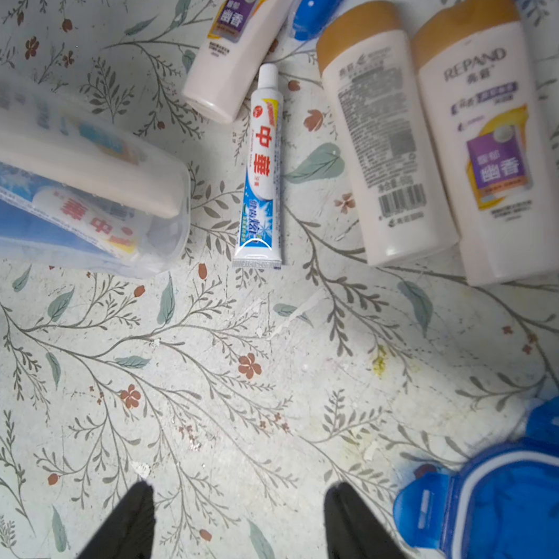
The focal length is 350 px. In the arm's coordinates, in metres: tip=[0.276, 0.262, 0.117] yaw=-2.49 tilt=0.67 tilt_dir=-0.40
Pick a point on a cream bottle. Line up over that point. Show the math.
Cream bottle: at (363, 52)
Going straight down, the gripper lands at: (317, 420)
Gap right in the image ≈ 0.030 m
Gap up in the image ≈ 0.171 m
Image right, in the arm's axes = (cos(yaw), sin(yaw)) = (cos(-2.49), sin(-2.49)) = (-0.795, -0.606)
Image up, in the arm's axes = (-sin(yaw), cos(yaw)) = (0.606, -0.795)
Move = gap right × image right + gap up × image up = 0.030 × (-0.795, -0.606) + 0.171 × (0.606, -0.795) = (0.080, -0.154) m
Target = tip + move = (0.276, 0.262) + (0.080, -0.154) = (0.356, 0.108) m
Distance to move = √(0.080² + (-0.154)²) = 0.174 m
Lined up to begin with (within 0.02 m)? 0.174 ≥ 0.02, so no
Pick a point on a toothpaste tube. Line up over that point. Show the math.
Toothpaste tube: at (258, 252)
Going straight down, the gripper lands at: (317, 420)
Gap right in the image ≈ -0.030 m
Gap up in the image ≈ 0.087 m
Image right, in the arm's axes = (cos(yaw), sin(yaw)) = (cos(-2.49), sin(-2.49)) = (-0.795, -0.606)
Image up, in the arm's axes = (-sin(yaw), cos(yaw)) = (0.606, -0.795)
Move = gap right × image right + gap up × image up = -0.030 × (-0.795, -0.606) + 0.087 × (0.606, -0.795) = (0.077, -0.051) m
Target = tip + move = (0.276, 0.262) + (0.077, -0.051) = (0.353, 0.211) m
Distance to move = √(0.077² + (-0.051)²) = 0.092 m
Lined up to begin with (within 0.02 m)? 0.092 ≥ 0.02, so no
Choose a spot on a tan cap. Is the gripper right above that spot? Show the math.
Tan cap: at (469, 18)
Going straight down, the gripper lands at: (317, 420)
Gap right in the image ≈ 0.074 m
Gap up in the image ≈ 0.173 m
Image right, in the arm's axes = (cos(yaw), sin(yaw)) = (cos(-2.49), sin(-2.49)) = (-0.795, -0.606)
Image up, in the arm's axes = (-sin(yaw), cos(yaw)) = (0.606, -0.795)
Move = gap right × image right + gap up × image up = 0.074 × (-0.795, -0.606) + 0.173 × (0.606, -0.795) = (0.046, -0.182) m
Target = tip + move = (0.276, 0.262) + (0.046, -0.182) = (0.322, 0.080) m
Distance to move = √(0.046² + (-0.182)²) = 0.188 m
Lined up (within 0.02 m)? 0.188 ≥ 0.02, so no
